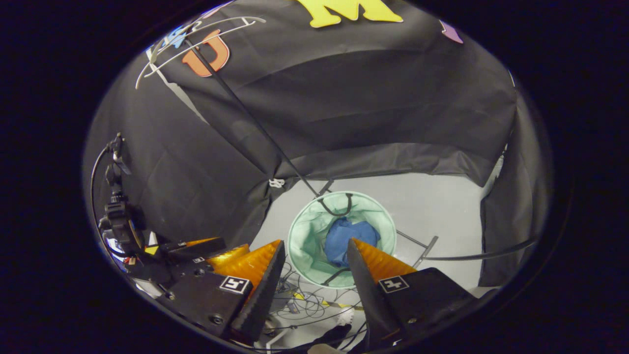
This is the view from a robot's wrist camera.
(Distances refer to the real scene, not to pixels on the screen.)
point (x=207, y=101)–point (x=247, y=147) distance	369 mm.
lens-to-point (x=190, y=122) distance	579 mm.
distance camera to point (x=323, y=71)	419 mm.
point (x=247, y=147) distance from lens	788 mm.
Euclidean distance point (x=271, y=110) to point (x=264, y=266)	653 mm.
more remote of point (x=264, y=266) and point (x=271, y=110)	Point (x=271, y=110).
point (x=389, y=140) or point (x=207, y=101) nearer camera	Point (x=207, y=101).
